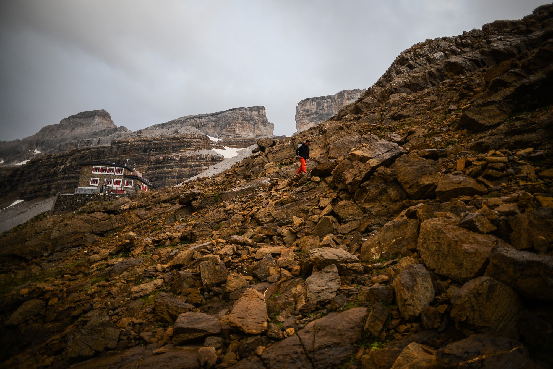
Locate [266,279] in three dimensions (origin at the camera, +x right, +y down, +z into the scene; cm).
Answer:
(-30, 273, 680)

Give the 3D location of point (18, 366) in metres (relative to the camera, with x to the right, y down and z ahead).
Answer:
(-6.17, 4.35, 5.68)

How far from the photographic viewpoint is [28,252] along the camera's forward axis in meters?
15.3

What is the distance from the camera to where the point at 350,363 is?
3965 millimetres

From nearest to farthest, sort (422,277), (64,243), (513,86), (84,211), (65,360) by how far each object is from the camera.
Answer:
(422,277), (65,360), (513,86), (64,243), (84,211)

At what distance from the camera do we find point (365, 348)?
4.04 meters

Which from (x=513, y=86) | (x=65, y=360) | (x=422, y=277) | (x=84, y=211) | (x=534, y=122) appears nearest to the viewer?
(x=422, y=277)

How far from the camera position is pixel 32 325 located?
6965mm

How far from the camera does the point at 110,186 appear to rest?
54469mm

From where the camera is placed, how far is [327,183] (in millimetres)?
10820

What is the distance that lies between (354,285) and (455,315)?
2025mm

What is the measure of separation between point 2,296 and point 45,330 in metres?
3.25

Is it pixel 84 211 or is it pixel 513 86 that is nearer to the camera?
pixel 513 86

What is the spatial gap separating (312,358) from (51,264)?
17085 mm

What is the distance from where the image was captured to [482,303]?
3.46 m

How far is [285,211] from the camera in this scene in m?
10.0

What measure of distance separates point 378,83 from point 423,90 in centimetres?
874

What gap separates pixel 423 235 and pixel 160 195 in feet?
70.6

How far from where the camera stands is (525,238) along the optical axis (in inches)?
163

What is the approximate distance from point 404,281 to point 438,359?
1419 millimetres

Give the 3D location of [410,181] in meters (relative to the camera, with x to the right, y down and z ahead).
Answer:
(4.37, -0.11, 7.72)

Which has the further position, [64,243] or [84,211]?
[84,211]

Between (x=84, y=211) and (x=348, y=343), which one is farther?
(x=84, y=211)
